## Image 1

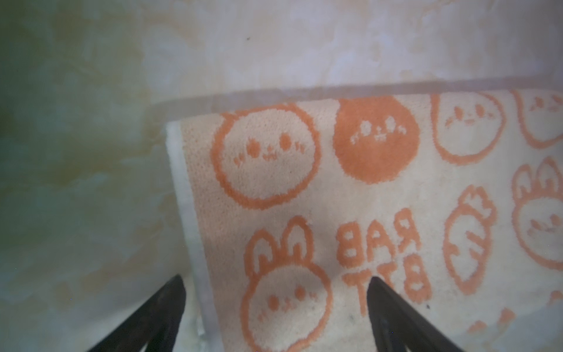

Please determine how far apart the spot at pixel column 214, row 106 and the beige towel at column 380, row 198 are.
0.105 meters
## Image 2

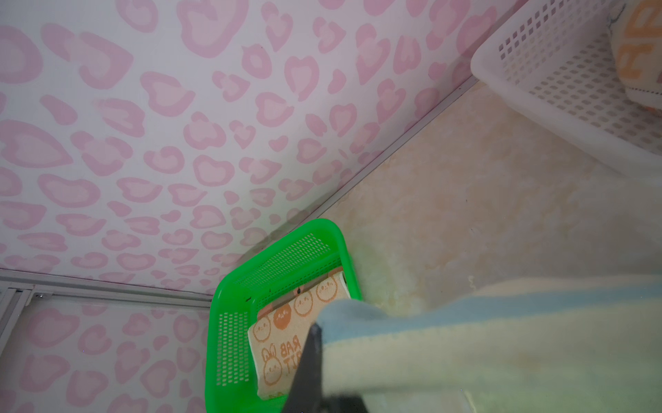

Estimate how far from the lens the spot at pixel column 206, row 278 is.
0.661 meters
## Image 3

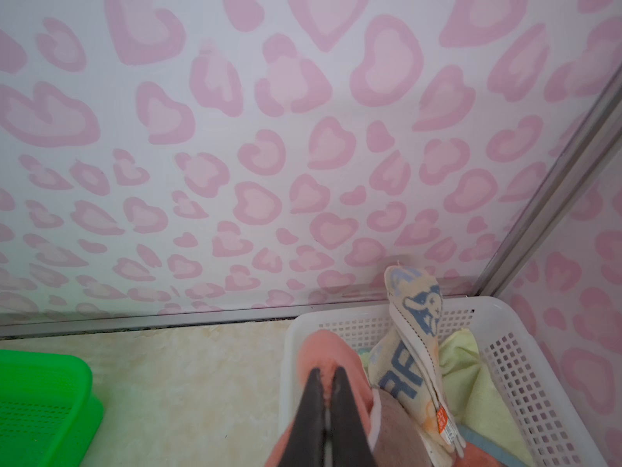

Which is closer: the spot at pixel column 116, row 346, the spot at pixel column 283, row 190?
the spot at pixel column 283, row 190
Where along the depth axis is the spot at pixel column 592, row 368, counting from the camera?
0.315 meters
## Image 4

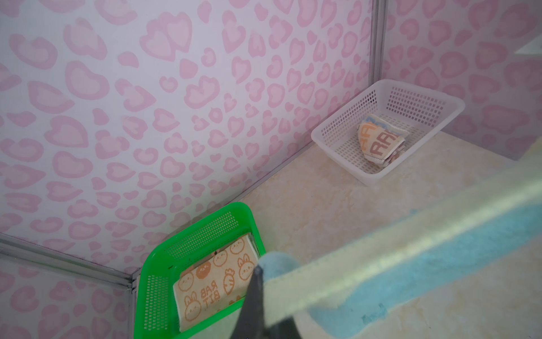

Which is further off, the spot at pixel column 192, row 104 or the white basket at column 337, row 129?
the white basket at column 337, row 129
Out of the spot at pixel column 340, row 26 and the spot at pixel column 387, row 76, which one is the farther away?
the spot at pixel column 387, row 76
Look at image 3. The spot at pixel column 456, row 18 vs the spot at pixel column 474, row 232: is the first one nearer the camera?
yes
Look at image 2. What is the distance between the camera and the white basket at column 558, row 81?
0.353 meters
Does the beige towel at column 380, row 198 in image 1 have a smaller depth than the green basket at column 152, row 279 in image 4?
yes
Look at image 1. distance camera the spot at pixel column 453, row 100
0.121 meters
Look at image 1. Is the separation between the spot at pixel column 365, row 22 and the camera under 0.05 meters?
no
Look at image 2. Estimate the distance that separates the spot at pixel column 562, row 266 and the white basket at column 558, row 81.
0.264 meters
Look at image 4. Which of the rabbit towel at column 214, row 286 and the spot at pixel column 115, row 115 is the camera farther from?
the rabbit towel at column 214, row 286
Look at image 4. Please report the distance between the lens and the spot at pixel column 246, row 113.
0.598 meters
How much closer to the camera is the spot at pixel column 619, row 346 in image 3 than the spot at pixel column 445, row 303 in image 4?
0.098 meters
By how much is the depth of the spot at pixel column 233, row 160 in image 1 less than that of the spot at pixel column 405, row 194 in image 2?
0.348 meters
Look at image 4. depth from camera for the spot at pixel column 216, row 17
0.442 meters
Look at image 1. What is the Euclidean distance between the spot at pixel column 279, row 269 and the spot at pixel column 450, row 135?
0.126 meters
